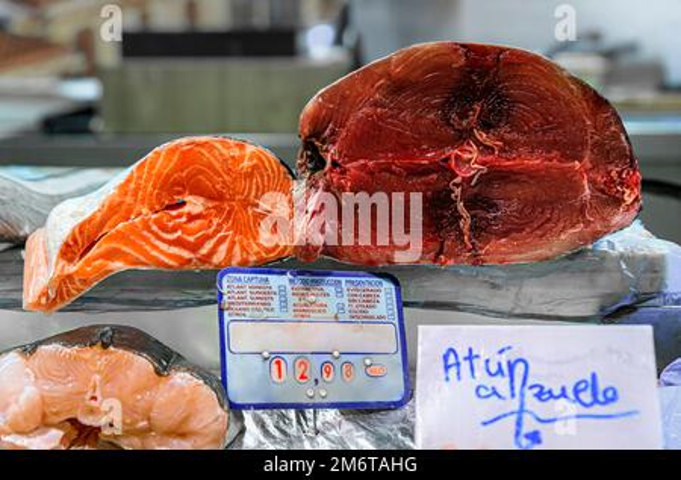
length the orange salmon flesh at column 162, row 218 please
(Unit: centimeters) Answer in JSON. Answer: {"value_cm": 18.0}
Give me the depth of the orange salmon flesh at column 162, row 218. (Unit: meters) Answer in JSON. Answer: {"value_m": 0.758}
